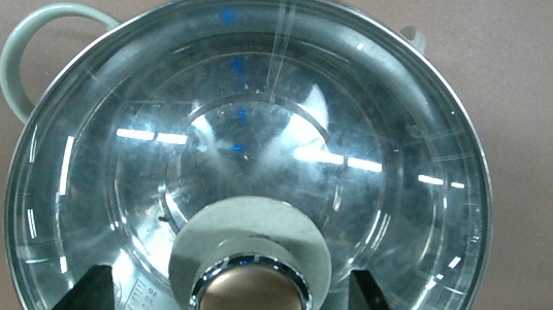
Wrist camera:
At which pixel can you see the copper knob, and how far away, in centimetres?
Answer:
(252, 308), 14 cm
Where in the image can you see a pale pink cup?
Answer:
Not visible.
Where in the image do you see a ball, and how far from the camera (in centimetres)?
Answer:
Not in this picture.
